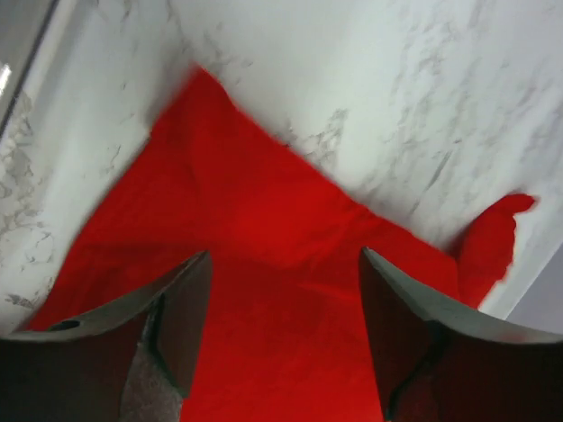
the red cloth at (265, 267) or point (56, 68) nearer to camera point (56, 68)
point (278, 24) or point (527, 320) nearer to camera point (278, 24)
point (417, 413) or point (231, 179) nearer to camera point (417, 413)
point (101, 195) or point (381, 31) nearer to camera point (101, 195)
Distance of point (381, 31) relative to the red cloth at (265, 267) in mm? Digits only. 196
